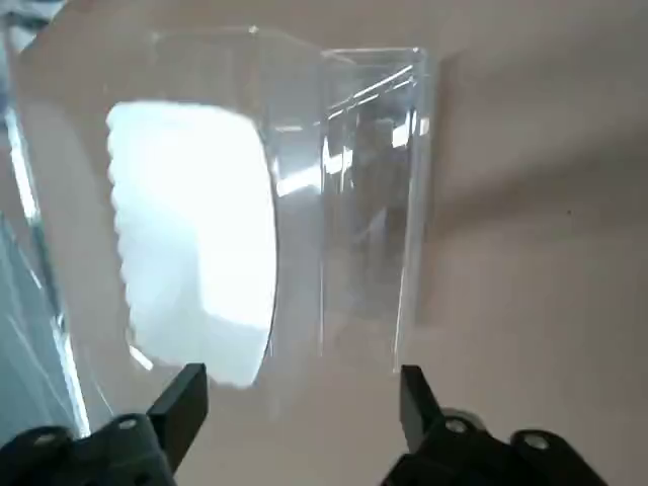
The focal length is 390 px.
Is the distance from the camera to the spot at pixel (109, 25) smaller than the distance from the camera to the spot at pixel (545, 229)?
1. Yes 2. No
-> 2.
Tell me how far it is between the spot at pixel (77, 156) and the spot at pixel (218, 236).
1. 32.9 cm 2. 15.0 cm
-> 1.
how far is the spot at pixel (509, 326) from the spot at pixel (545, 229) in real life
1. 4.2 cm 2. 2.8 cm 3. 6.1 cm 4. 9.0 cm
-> 4.
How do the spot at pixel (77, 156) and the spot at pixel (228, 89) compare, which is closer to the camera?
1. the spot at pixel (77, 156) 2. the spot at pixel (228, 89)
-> 2.
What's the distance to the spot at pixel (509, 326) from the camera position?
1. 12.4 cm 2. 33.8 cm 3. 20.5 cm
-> 2.
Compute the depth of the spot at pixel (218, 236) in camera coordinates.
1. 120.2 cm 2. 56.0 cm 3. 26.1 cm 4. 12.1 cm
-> 3.
